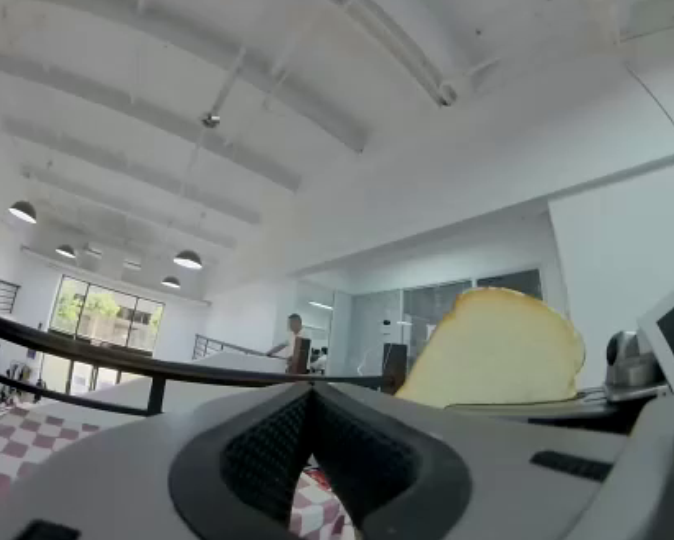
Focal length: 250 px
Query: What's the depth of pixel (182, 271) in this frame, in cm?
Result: about 685.5 centimeters
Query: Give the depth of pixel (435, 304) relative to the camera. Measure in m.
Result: about 3.959 meters
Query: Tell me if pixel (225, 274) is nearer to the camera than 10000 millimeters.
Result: yes
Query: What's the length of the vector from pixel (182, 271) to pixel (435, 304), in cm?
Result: about 706.0 centimeters
